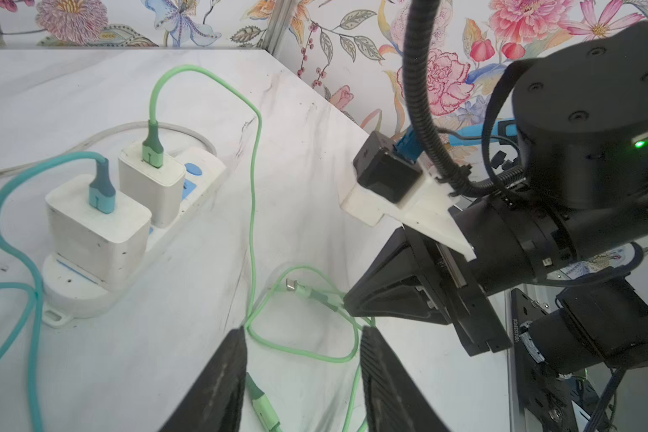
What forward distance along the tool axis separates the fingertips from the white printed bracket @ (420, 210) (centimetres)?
8.6 cm
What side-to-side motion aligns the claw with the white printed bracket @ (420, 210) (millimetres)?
Right by 70 mm
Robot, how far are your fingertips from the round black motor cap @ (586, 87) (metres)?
0.160 m
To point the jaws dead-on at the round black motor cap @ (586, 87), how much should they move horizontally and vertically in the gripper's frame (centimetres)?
Right by 12.7 cm / up by 6.7 cm
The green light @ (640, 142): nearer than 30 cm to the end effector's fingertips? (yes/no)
Yes
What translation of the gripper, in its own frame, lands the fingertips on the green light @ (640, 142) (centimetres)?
Right by 13.3 cm / up by 5.1 cm / forward by 4.5 cm
